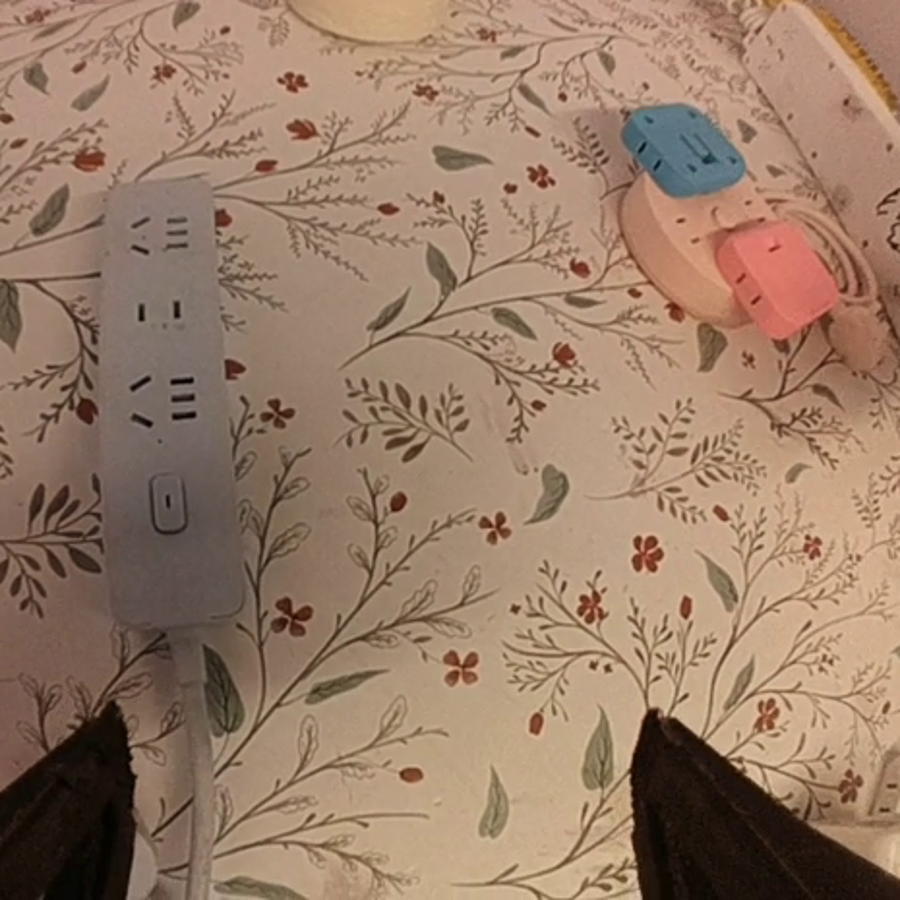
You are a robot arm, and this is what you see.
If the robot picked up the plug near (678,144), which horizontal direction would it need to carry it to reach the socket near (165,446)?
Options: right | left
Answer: left
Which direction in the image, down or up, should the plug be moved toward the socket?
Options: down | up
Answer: down
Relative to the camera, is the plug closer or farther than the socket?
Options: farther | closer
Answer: farther
